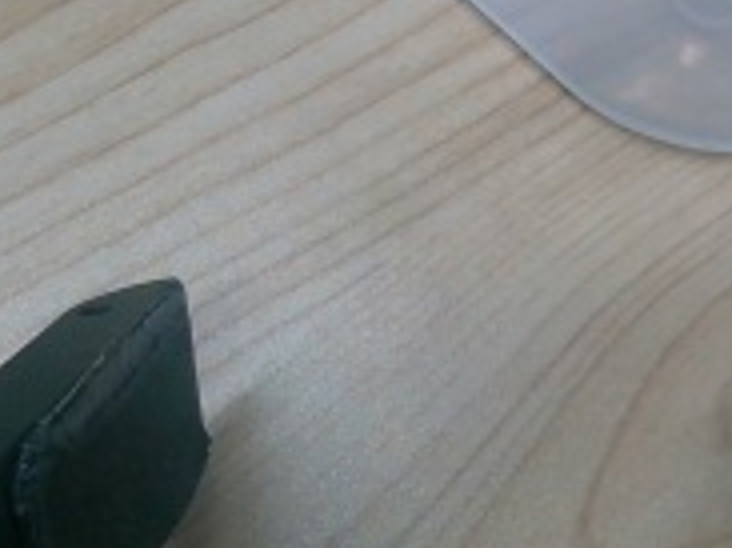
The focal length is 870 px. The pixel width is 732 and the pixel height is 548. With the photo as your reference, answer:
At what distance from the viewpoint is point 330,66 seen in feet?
0.444

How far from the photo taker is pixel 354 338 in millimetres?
113

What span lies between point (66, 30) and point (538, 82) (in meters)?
0.073

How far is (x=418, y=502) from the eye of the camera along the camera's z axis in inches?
4.02

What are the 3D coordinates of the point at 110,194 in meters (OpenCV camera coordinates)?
(-0.035, -0.011, 0.128)

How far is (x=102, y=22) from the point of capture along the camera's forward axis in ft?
0.470

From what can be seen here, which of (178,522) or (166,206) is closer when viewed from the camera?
(178,522)

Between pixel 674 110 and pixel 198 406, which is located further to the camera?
pixel 674 110

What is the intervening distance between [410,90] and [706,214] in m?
0.047

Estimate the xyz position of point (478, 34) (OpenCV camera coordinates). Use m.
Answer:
(0.018, -0.037, 0.136)

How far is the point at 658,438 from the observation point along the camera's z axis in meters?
0.103

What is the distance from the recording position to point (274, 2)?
0.142 meters

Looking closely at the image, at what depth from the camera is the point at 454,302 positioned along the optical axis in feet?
0.376

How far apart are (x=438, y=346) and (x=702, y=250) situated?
1.53 inches

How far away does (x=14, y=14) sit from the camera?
145 millimetres

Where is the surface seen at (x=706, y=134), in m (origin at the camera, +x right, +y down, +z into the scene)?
(0.050, -0.020, 0.123)

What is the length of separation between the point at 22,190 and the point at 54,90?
18 millimetres

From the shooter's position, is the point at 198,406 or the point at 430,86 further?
the point at 430,86

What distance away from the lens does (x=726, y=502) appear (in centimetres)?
9.8

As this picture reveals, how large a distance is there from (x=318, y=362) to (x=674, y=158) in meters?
0.059
